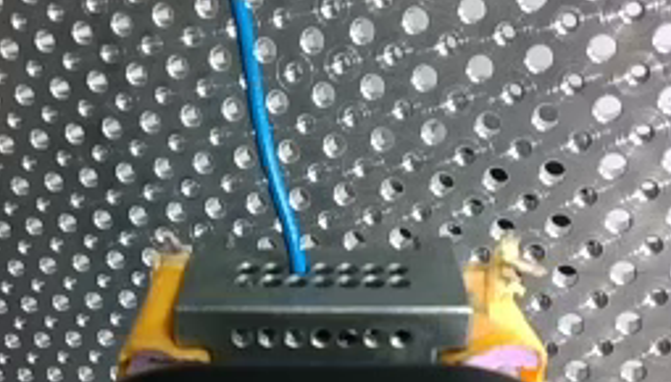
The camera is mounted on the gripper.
does the dark connector at pixel (x=317, y=296) exceed 0.086 m in distance from the camera
Format: JSON
Answer:
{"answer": true}
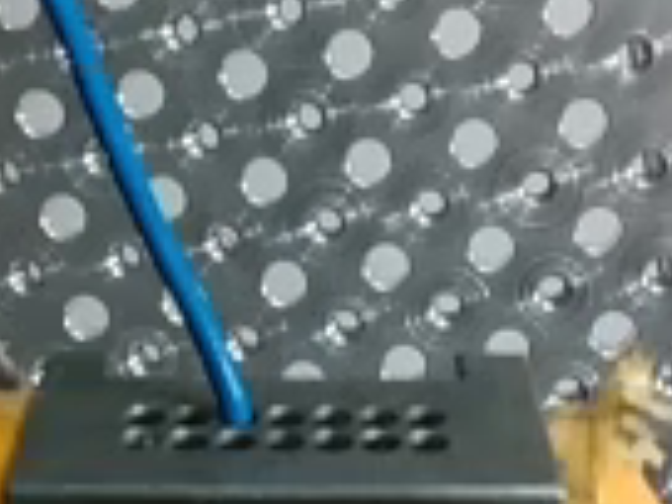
does pixel (x=210, y=210) exceed 0.4 m in distance from the camera
Format: JSON
Answer:
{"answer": false}
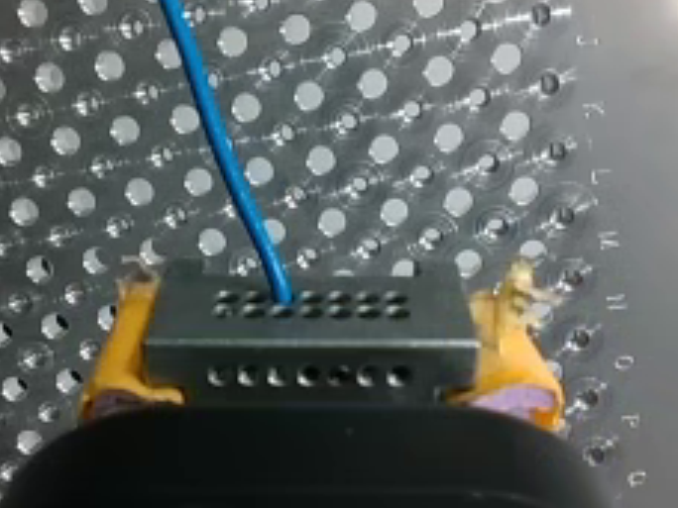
does pixel (x=640, y=218) exceed 0.2 m in distance from the camera
Format: JSON
Answer:
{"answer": true}
